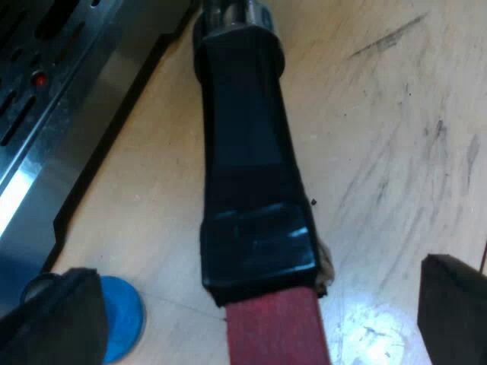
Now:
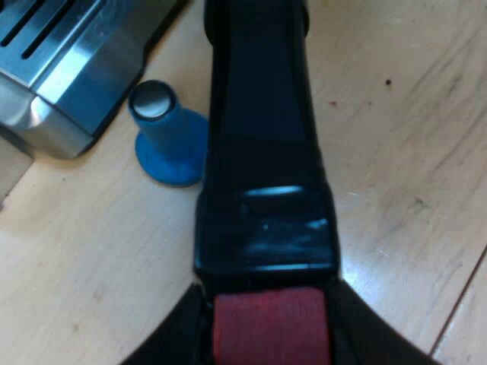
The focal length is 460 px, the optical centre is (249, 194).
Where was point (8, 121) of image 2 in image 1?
out of view
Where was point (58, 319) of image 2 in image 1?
out of view
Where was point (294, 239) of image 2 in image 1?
moved
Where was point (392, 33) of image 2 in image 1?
[307, 151]
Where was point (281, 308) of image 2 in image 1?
moved
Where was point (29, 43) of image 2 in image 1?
out of view
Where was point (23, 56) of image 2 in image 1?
out of view
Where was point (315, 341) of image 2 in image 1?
on the gripper
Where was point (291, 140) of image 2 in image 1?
moved
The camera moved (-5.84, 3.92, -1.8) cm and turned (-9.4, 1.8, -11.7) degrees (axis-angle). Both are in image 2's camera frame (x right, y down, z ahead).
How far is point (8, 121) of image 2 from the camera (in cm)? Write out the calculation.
Same point in image 1: out of view, so can't triangulate
Depth ≈ 25.3 cm
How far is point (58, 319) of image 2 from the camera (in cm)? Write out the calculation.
Same point in image 1: out of view, so can't triangulate
Depth ≈ 27.5 cm
